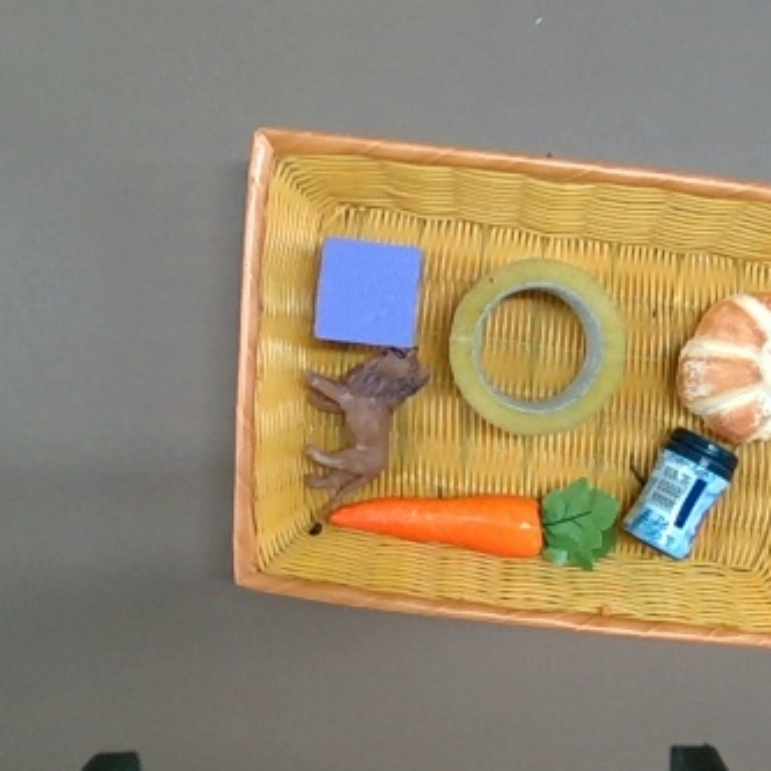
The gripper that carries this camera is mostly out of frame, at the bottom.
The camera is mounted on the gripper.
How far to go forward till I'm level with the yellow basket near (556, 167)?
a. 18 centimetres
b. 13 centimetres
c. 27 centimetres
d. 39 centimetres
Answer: d
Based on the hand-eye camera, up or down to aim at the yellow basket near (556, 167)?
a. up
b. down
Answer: a
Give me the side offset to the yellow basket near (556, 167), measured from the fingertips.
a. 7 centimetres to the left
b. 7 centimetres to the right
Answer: b
